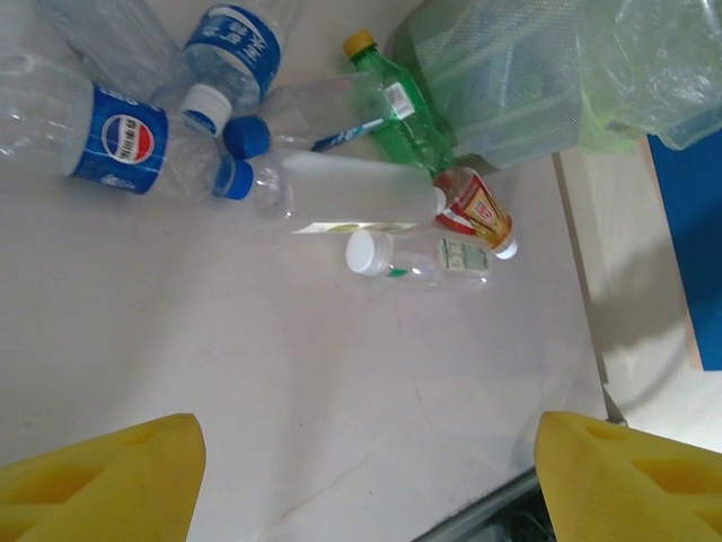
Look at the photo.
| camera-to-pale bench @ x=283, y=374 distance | 34.3 cm |
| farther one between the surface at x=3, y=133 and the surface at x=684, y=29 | The surface at x=684, y=29 |
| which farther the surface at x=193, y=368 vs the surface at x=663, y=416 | The surface at x=663, y=416 |
